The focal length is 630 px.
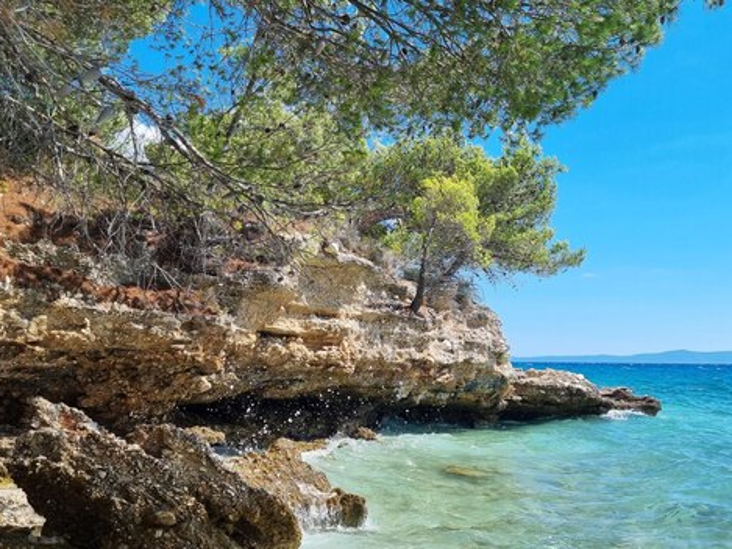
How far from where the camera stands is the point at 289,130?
754 cm

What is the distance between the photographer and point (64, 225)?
28.4ft

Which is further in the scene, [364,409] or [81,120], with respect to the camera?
[364,409]

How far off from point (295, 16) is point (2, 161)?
348 centimetres

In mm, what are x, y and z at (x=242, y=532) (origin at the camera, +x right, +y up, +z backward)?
(-972, -2035, -4952)

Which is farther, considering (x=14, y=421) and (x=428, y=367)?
(x=428, y=367)

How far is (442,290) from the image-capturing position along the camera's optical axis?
17.6 meters

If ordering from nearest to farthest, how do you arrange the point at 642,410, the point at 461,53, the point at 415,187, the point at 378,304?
the point at 461,53, the point at 378,304, the point at 415,187, the point at 642,410

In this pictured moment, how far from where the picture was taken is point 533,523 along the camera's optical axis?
8101mm

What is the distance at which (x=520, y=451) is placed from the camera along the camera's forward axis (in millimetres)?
14845

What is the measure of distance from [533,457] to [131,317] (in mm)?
9252

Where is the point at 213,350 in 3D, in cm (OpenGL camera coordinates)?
(-244, -121, -999)

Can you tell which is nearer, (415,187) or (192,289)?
(192,289)

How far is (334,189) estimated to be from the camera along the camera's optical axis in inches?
351

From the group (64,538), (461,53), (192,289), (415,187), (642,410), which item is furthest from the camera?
(642,410)

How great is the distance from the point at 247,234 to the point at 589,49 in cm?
613

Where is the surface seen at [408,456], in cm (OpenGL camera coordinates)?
(86, -375, -1306)

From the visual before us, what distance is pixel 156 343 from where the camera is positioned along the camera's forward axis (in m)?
9.06

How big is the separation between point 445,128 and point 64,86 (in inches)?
150

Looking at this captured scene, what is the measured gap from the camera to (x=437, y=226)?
17.0 metres

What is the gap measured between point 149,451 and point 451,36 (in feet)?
14.2

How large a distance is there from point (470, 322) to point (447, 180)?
4.10m

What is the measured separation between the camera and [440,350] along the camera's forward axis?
16.4 m
